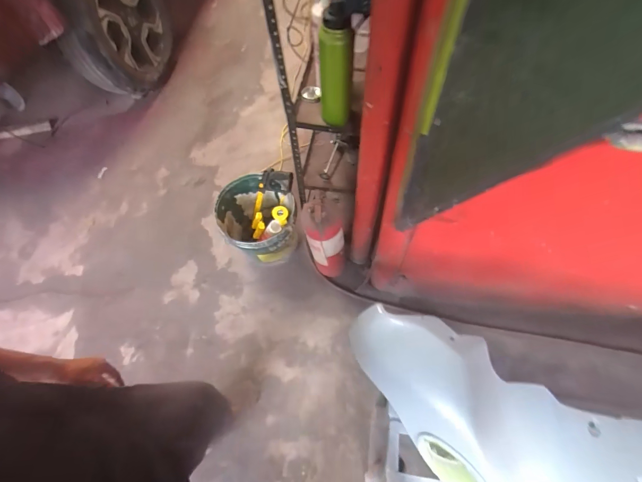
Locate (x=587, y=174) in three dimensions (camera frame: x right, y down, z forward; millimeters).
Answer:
(543, -135, 653)

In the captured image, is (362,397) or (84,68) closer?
(362,397)

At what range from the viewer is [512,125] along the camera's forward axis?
1.732ft

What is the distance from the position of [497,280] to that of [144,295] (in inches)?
55.81

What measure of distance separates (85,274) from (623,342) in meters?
2.21

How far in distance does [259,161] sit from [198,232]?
614mm

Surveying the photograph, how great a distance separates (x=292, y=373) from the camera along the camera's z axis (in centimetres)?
123.3

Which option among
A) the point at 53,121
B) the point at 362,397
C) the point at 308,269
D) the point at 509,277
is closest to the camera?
the point at 509,277

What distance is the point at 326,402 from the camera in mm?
1168

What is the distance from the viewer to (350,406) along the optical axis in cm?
114.4

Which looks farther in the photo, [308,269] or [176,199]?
[176,199]

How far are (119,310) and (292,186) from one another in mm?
940

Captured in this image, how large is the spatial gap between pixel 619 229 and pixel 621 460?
0.49 meters

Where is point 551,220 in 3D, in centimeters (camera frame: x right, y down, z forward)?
(56.5, -5.0, 78.7)

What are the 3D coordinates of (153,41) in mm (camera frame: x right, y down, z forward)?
(-922, -1099, 1789)

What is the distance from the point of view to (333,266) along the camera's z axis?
1382 mm

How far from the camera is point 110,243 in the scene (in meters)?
1.56

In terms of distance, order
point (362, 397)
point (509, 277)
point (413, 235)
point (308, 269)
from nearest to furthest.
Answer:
1. point (413, 235)
2. point (509, 277)
3. point (362, 397)
4. point (308, 269)

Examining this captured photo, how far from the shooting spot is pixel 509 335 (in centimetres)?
119.8

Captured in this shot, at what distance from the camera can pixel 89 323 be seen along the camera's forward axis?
1.38 metres

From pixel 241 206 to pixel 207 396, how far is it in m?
0.82

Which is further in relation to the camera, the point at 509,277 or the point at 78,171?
the point at 78,171

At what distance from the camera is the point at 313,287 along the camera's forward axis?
1371 mm
